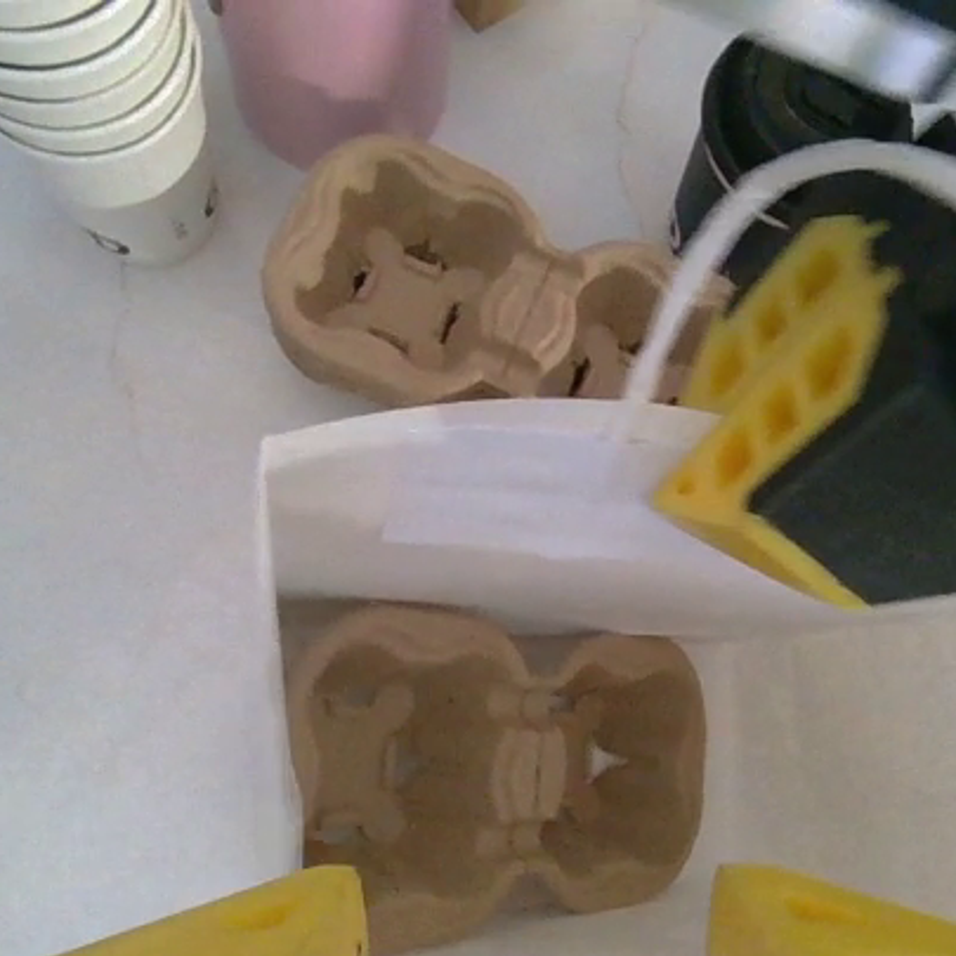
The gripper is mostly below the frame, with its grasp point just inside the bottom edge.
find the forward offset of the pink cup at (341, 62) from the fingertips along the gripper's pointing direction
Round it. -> 0.37 metres
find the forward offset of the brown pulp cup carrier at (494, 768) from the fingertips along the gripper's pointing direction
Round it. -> 0.21 metres
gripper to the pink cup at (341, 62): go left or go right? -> left
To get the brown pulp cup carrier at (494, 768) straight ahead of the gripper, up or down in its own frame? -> down
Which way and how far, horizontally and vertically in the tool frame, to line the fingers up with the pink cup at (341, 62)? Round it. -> left: 0.08 metres; up: 0.09 metres
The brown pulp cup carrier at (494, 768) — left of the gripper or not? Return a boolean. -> true
